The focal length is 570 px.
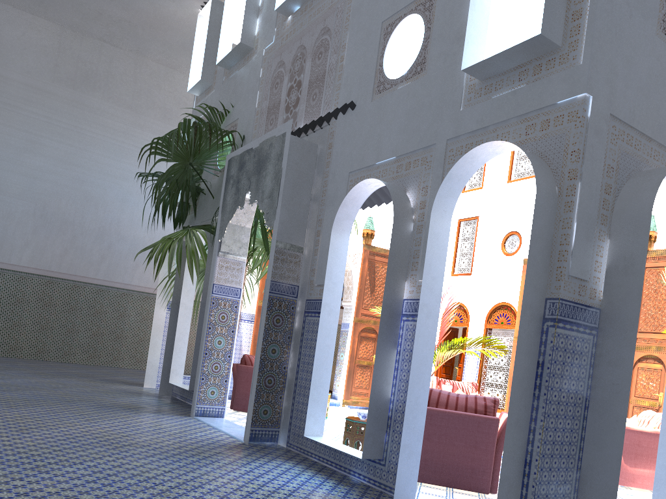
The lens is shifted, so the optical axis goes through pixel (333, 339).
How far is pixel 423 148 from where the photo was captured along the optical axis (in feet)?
10.9

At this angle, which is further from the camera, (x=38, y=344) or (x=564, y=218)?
(x=38, y=344)

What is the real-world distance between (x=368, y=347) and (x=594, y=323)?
6.29 m

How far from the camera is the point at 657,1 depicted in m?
2.69

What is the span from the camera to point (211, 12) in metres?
6.63

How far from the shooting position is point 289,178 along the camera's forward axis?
4251 mm

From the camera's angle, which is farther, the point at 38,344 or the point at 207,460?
the point at 38,344

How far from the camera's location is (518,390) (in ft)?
7.96

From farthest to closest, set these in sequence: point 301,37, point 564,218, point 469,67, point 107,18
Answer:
point 107,18
point 301,37
point 469,67
point 564,218

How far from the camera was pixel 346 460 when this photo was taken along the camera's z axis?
3559mm

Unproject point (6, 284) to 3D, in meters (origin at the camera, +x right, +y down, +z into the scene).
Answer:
(-4.93, -0.83, 8.61)

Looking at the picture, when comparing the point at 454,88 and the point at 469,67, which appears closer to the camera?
the point at 469,67

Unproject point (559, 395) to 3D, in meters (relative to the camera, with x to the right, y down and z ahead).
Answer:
(0.98, 0.24, 2.47)

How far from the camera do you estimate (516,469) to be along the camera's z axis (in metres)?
2.45

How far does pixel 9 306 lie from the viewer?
8.65 meters

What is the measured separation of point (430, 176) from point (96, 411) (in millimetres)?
3269

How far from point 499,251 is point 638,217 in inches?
253

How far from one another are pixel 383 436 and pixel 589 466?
44.2 inches

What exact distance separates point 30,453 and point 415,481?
6.72 ft

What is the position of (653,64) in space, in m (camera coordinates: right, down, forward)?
(1.52, -1.31, 2.70)

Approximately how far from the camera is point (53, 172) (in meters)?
8.87

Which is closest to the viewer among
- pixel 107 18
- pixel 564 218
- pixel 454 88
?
pixel 564 218

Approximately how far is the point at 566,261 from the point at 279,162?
8.14ft
